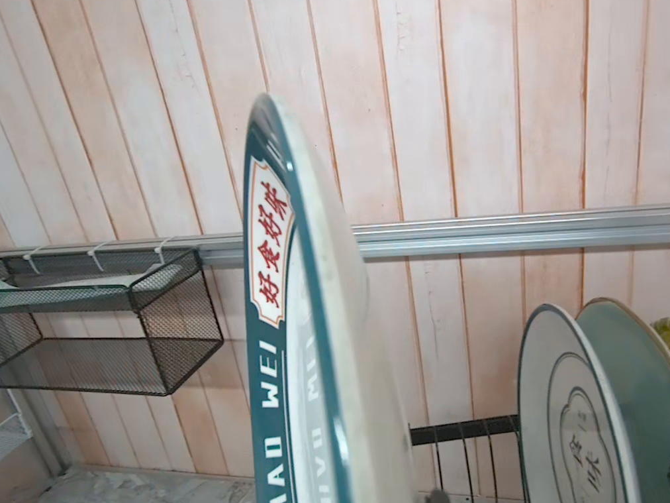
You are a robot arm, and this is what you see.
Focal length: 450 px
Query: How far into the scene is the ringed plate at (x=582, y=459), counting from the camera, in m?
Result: The camera is 0.273m from the ringed plate at (x=582, y=459).
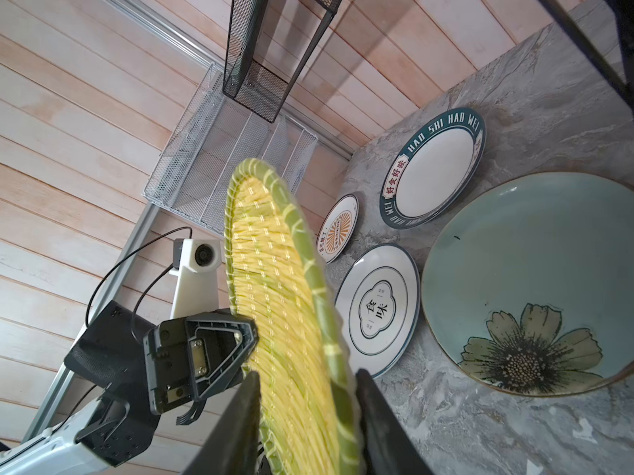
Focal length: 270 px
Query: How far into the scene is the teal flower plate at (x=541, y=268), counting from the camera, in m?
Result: The camera is 0.260m from the teal flower plate at (x=541, y=268).
